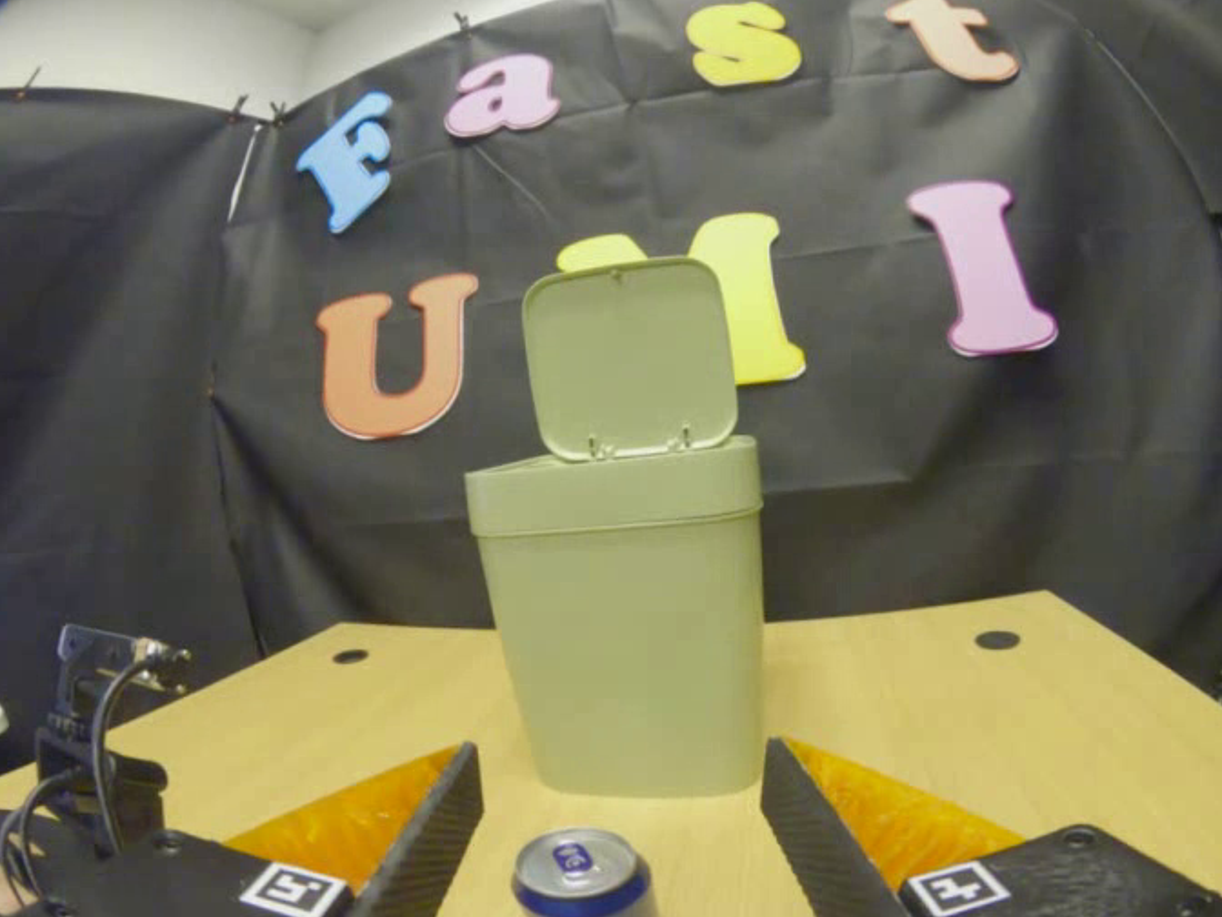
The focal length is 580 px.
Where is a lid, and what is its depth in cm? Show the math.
Location: (622, 322)
Opposite edges: (528, 372), (728, 347)
Span in pixels = √((728 − 528)² + (372 − 347)²) = 202 px
Physical span ≈ 19.1 cm
Distance from the camera = focal length × physical span ÷ span in pixels = 580 × 19.1 ÷ 202 = 54.8 cm
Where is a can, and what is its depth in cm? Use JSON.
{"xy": [582, 874], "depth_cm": 18.5}
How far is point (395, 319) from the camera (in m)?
0.915
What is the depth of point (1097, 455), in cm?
61.9
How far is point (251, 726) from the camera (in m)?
0.552
